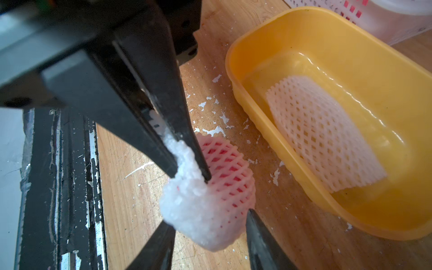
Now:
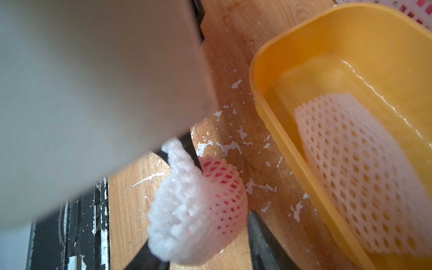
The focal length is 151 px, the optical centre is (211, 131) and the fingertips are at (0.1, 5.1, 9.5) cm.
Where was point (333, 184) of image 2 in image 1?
[299, 145]
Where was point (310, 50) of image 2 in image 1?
[274, 46]
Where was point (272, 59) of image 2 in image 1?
[244, 53]
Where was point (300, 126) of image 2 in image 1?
[271, 105]
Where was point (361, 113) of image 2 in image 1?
[315, 89]
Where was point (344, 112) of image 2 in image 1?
[302, 88]
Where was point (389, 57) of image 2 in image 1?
[332, 47]
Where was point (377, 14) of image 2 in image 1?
[319, 15]
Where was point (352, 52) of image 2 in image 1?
[307, 46]
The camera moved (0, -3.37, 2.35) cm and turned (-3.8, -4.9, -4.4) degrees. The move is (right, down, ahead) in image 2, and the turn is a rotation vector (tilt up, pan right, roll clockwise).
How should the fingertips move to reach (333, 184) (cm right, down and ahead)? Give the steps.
In image 1: (299, 145)
Lens distortion: small
With the camera's turn undone = (299, 145) rotated by (3.8, 4.9, 4.4) degrees = (316, 143)
Shift in y = 143 - 184 = -41 px
Pixels from centre = 143 - 131 = 12 px
Depth = (focal length * move down - pixels from centre * move ahead) / shift = (151 * (-3.37) - 12 * 2.35) / (-41) = (-508.87 - 28.2) / (-41) = -537.07 / (-41) = 13.1 cm
Right of the camera: about 10.6 cm
Down from the camera: about 4.3 cm
From the fingertips = (right, down, depth) - fingertips = (10.6, 4.3, 13.1) - (0.1, 5.1, 9.5) = (10.5, -0.8, 3.6) cm
Would the fingertips close on that exact spot? no
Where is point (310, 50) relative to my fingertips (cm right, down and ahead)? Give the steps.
In image 1: (274, 46)
Lens distortion: small, but non-square pixels can throw off triangulation
Depth: about 20.1 cm
Right of the camera: about 13.2 cm
Down from the camera: about -10.0 cm
From the fingertips = (right, down, depth) - fingertips = (13.2, -10.0, 20.1) - (0.1, 5.1, 9.5) = (13.1, -15.1, 10.6) cm
Would the fingertips close on that exact spot? no
